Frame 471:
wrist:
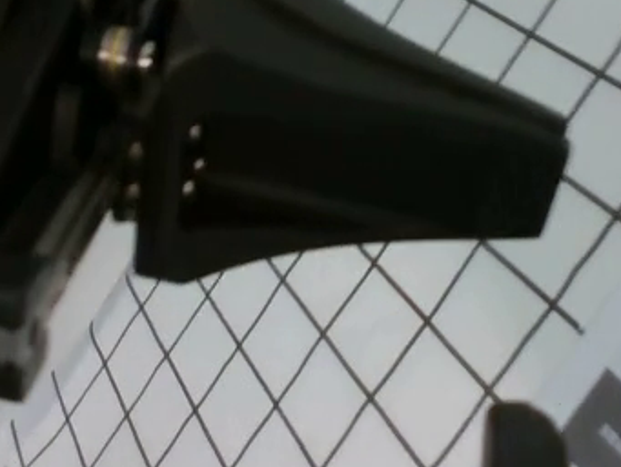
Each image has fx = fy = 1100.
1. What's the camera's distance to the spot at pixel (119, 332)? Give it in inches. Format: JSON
{"estimate_in": 23.0}
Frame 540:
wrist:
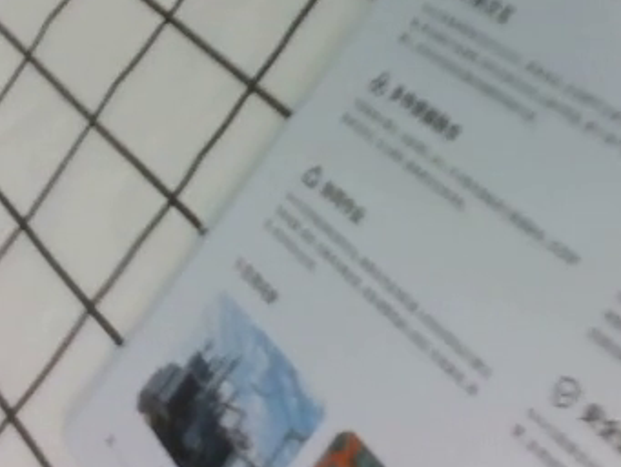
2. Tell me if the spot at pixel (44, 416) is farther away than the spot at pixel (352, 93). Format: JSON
{"estimate": true}
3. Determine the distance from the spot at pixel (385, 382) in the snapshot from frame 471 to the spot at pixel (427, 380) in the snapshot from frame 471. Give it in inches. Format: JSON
{"estimate_in": 0.9}
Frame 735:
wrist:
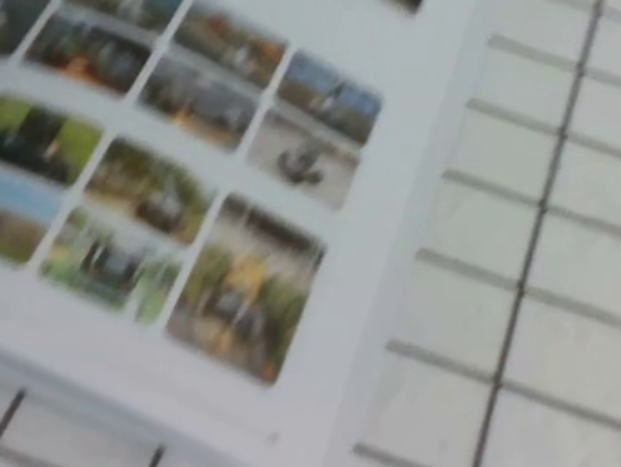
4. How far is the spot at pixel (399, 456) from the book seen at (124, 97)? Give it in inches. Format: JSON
{"estimate_in": 6.1}
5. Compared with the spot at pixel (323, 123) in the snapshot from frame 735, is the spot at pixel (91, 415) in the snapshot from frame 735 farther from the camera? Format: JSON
{"estimate": false}
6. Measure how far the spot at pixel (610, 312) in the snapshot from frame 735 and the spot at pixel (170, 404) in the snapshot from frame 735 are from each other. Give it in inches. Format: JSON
{"estimate_in": 6.5}
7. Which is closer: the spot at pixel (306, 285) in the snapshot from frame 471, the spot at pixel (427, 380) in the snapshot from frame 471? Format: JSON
{"estimate": "spot at pixel (427, 380) in the snapshot from frame 471"}
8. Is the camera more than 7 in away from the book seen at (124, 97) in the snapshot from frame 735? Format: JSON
{"estimate": true}
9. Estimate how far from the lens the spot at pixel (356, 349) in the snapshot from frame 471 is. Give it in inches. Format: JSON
{"estimate_in": 17.6}
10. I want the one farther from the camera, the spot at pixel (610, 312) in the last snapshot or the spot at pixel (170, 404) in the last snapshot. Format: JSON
{"estimate": "spot at pixel (610, 312) in the last snapshot"}
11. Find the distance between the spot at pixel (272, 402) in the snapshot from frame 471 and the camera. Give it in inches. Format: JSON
{"estimate_in": 18.8}
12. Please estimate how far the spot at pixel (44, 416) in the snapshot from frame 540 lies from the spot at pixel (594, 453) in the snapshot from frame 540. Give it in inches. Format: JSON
{"estimate_in": 6.7}
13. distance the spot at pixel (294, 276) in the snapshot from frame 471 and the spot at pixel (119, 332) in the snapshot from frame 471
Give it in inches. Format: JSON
{"estimate_in": 5.4}
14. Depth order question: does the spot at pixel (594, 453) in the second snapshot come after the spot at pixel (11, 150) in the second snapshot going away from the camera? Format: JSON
{"estimate": false}
